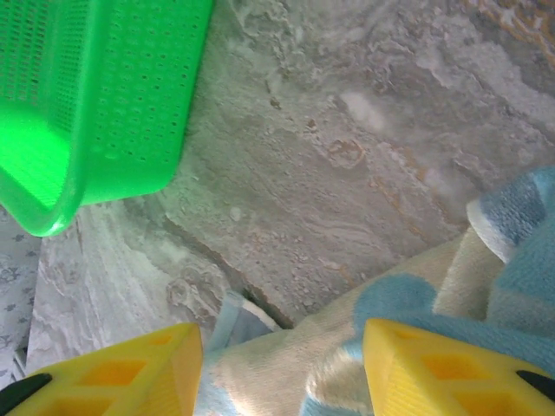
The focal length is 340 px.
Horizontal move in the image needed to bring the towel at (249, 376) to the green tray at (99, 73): left.
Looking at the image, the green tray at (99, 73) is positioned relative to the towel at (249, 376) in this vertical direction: up.
